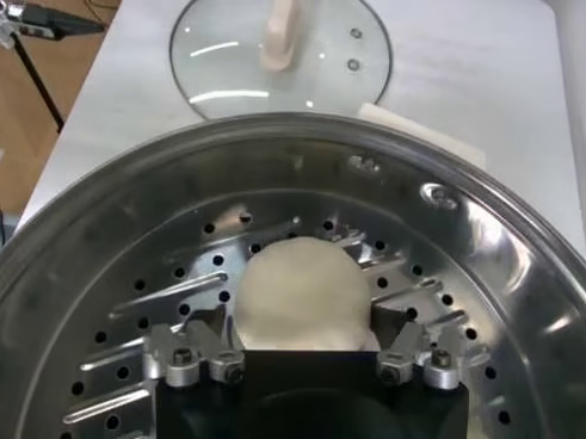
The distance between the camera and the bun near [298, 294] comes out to 9 inches.
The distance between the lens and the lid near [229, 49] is 19 inches.
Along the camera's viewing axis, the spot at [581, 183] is 18 inches out.
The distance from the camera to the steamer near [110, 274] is 9 inches.
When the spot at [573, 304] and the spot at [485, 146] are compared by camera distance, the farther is the spot at [485, 146].
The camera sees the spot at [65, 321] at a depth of 8 inches.
